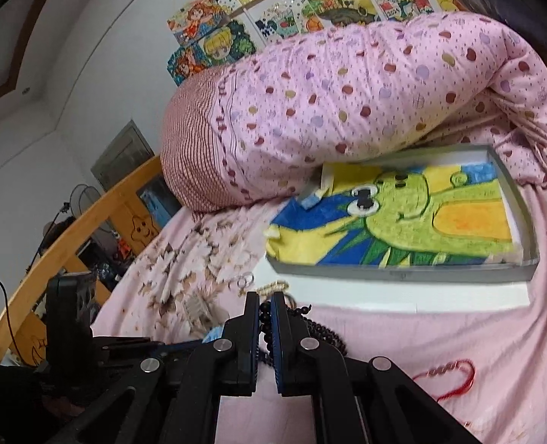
Given the wooden bed rail at x=77, y=240 and point x=420, y=280, return the one farther from the camera.
Answer:
The wooden bed rail at x=77, y=240 lies farther out.
How far does point x=386, y=83 lie from the point of view of this shot?
Answer:
About 0.254 m from the camera.
Camera distance of point x=114, y=144?
Answer:
It's roughly 1.433 m from the lens.
Checking: how far is point x=373, y=141 from my camera right now?
Answer:
It's roughly 0.307 m from the lens.
What's the depth to point x=125, y=92?
Answer:
The depth is 1.137 m.
Point x=89, y=117 is how far from the camera?
Answer:
It's 1.331 m away.
